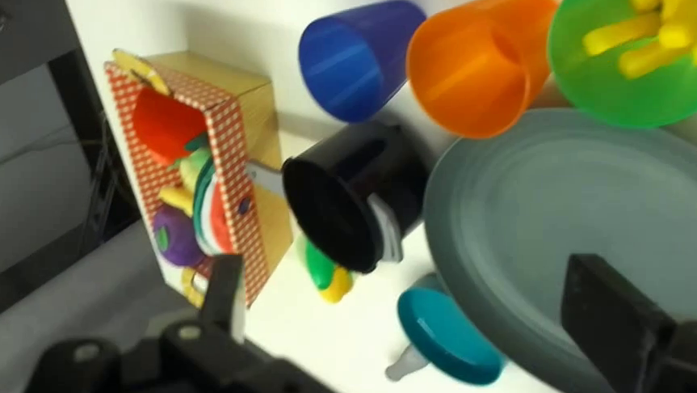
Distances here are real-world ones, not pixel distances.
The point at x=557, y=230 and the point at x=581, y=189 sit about 1.8 inches from each other.
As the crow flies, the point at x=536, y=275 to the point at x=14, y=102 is 114.5 inches.
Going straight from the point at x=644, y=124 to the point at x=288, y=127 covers 14.7 inches.
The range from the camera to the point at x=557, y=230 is 18.6 inches.
